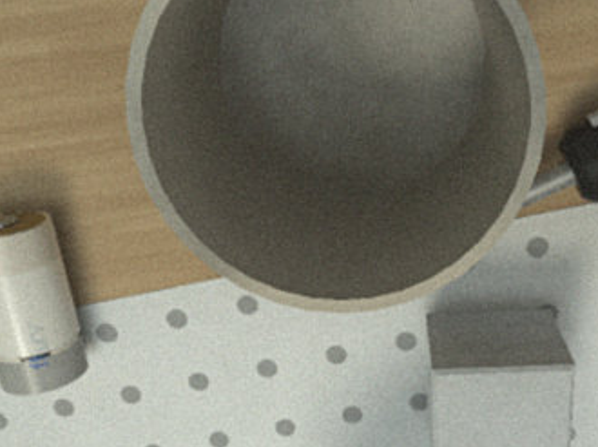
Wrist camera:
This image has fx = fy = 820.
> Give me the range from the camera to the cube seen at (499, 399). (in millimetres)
224 millimetres
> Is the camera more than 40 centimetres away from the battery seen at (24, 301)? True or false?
false
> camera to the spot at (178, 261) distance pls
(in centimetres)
26.5 centimetres
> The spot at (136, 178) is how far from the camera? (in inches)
10.2 inches
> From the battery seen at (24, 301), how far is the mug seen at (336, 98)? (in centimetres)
10.7 centimetres
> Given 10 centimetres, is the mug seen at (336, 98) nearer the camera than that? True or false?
false
